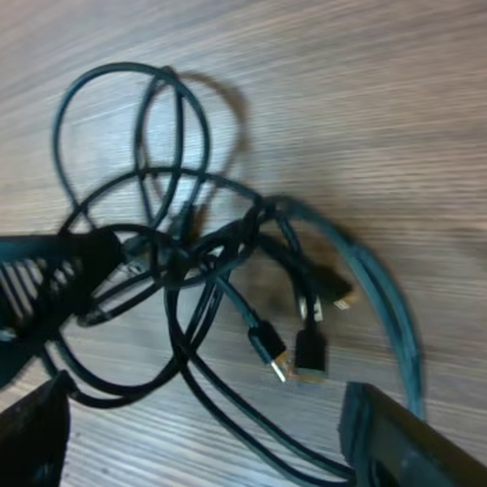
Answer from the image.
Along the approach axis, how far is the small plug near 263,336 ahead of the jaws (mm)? Looks like 146 mm.
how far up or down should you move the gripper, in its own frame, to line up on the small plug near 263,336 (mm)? Move the gripper 90 mm down.
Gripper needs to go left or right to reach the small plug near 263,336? Right, judging by the image.
